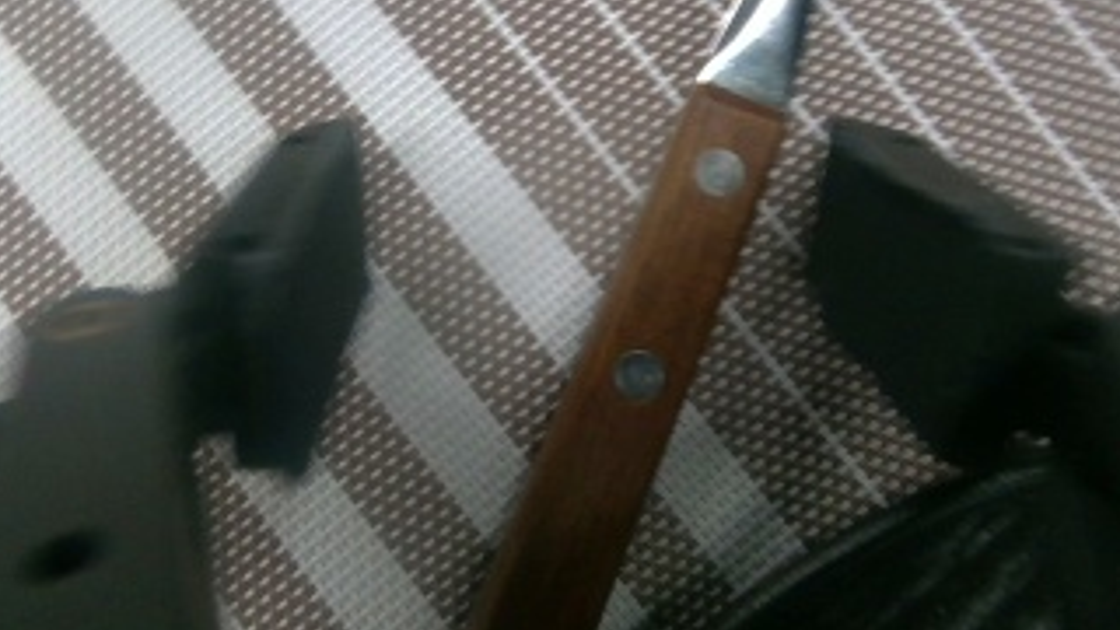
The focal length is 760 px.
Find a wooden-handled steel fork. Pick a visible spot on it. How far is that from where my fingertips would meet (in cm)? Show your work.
Where the fingertips would meet: pixel (576, 212), depth ≈ 10.8 cm
Wooden-handled steel fork: pixel (561, 554), depth ≈ 8.8 cm
Ahead = object depth − fingertip depth = 8.8 − 10.8 = -2.0 cm
Right of the fingertips ≈ -0.3 cm
Down from the fingertips ≈ 4.1 cm
Total distance = √(ahead² + right² + down²) = √((-2.0)² + (-0.3)² + 4.1²) = 4.6 cm
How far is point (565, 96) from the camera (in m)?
0.11
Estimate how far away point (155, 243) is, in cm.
10.6
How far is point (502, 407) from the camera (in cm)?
10.5
